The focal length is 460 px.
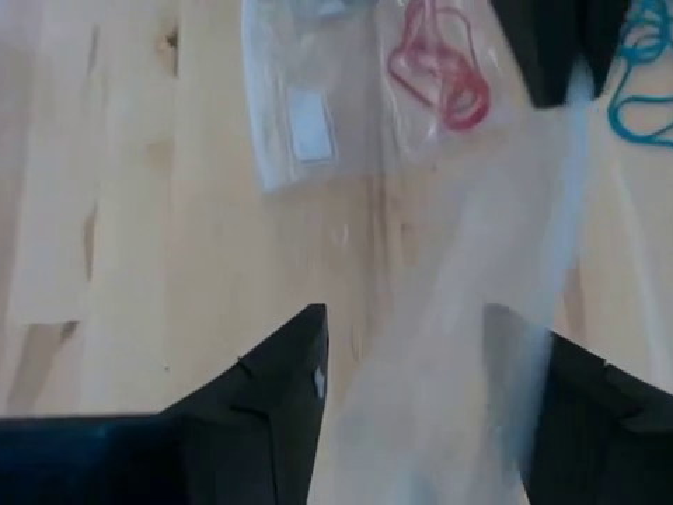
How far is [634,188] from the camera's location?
0.843 ft

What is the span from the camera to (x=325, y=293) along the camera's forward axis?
0.255 meters

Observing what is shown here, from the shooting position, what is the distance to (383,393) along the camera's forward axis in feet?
0.788

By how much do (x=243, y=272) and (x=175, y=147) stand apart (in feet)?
0.290

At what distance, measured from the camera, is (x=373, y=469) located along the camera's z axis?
0.760 ft

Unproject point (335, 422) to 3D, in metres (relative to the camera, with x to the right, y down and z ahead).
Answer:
(0.000, 0.089, 0.238)

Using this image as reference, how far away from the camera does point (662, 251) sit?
0.247m

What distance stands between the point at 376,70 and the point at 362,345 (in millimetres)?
167

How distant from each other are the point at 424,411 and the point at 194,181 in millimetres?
184

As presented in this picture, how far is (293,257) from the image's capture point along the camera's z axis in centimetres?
26.0

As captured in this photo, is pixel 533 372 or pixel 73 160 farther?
pixel 73 160

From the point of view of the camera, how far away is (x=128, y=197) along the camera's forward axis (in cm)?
27.5

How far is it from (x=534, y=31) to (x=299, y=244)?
0.646ft

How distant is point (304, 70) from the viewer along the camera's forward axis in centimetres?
28.3

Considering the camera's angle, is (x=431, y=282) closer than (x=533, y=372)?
No

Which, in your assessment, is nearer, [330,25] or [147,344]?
[147,344]

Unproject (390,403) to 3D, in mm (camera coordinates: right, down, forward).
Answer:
(29, 79, 239)
